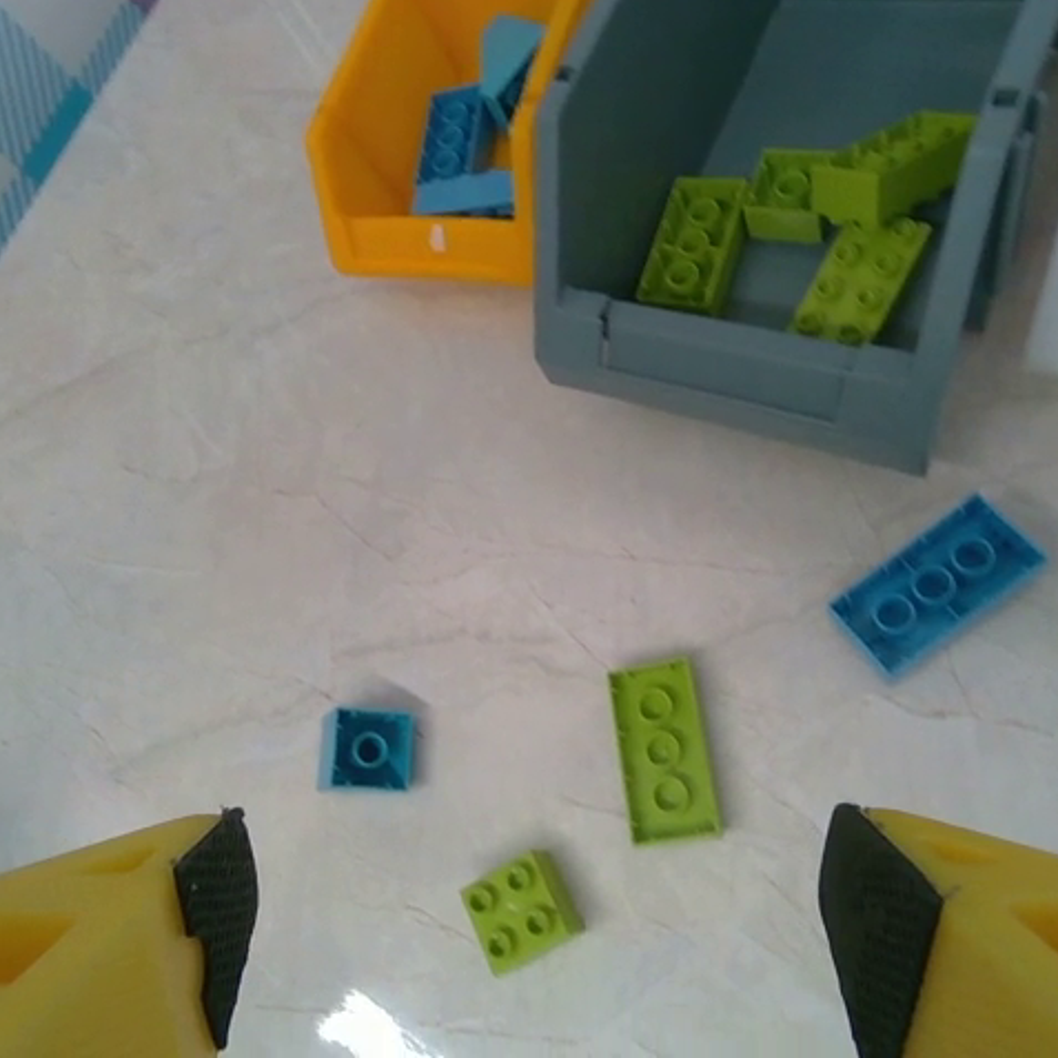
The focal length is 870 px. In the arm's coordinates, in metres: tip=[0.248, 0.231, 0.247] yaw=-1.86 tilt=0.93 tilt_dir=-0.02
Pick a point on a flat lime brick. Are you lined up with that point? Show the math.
Flat lime brick: at (666, 748)
Where the gripper would land, going straight down: (772, 901)
Gap right in the picture ≈ -0.031 m
Gap up in the picture ≈ 0.051 m
Picture right, in the arm's axes = (cos(yaw), sin(yaw)) = (cos(-1.86), sin(-1.86)) = (-0.285, -0.958)
Picture up, in the arm's axes = (-sin(yaw), cos(yaw)) = (0.958, -0.285)
Move = gap right × picture right + gap up × picture up = -0.031 × (-0.285, -0.958) + 0.051 × (0.958, -0.285) = (0.058, 0.015) m
Target = tip + move = (0.248, 0.231) + (0.058, 0.015) = (0.306, 0.246) m
Distance to move = √(0.058² + 0.015²) = 0.060 m
Lined up (within 0.02 m)? 0.060 ≥ 0.02, so no
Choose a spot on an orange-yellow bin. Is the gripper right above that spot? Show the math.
Orange-yellow bin: at (404, 227)
Where the gripper would land, going straight down: (772, 901)
Gap right in the picture ≈ -0.128 m
Gap up in the picture ≈ 0.293 m
Picture right, in the arm's axes = (cos(yaw), sin(yaw)) = (cos(-1.86), sin(-1.86)) = (-0.285, -0.958)
Picture up, in the arm's axes = (-sin(yaw), cos(yaw)) = (0.958, -0.285)
Move = gap right × picture right + gap up × picture up = -0.128 × (-0.285, -0.958) + 0.293 × (0.958, -0.285) = (0.317, 0.039) m
Target = tip + move = (0.248, 0.231) + (0.317, 0.039) = (0.565, 0.270) m
Distance to move = √(0.317² + 0.039²) = 0.319 m
Lined up (within 0.02 m)? 0.319 ≥ 0.02, so no
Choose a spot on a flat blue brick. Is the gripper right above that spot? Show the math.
Flat blue brick: at (937, 582)
Where the gripper would land, going straight down: (772, 901)
Gap right in the picture ≈ 0.067 m
Gap up in the picture ≈ 0.096 m
Picture right, in the arm's axes = (cos(yaw), sin(yaw)) = (cos(-1.86), sin(-1.86)) = (-0.285, -0.958)
Picture up, in the arm's axes = (-sin(yaw), cos(yaw)) = (0.958, -0.285)
Move = gap right × picture right + gap up × picture up = 0.067 × (-0.285, -0.958) + 0.096 × (0.958, -0.285) = (0.073, -0.092) m
Target = tip + move = (0.248, 0.231) + (0.073, -0.092) = (0.321, 0.139) m
Distance to move = √(0.073² + (-0.092)²) = 0.117 m
Lined up (within 0.02 m)? 0.117 ≥ 0.02, so no
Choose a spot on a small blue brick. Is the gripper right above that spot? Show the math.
Small blue brick: at (369, 748)
Where the gripper would land, going straight down: (772, 901)
Gap right in the picture ≈ -0.151 m
Gap up in the picture ≈ 0.058 m
Picture right, in the arm's axes = (cos(yaw), sin(yaw)) = (cos(-1.86), sin(-1.86)) = (-0.285, -0.958)
Picture up, in the arm's axes = (-sin(yaw), cos(yaw)) = (0.958, -0.285)
Move = gap right × picture right + gap up × picture up = -0.151 × (-0.285, -0.958) + 0.058 × (0.958, -0.285) = (0.099, 0.128) m
Target = tip + move = (0.248, 0.231) + (0.099, 0.128) = (0.347, 0.359) m
Distance to move = √(0.099² + 0.128²) = 0.162 m
Lined up (within 0.02 m)? 0.162 ≥ 0.02, so no
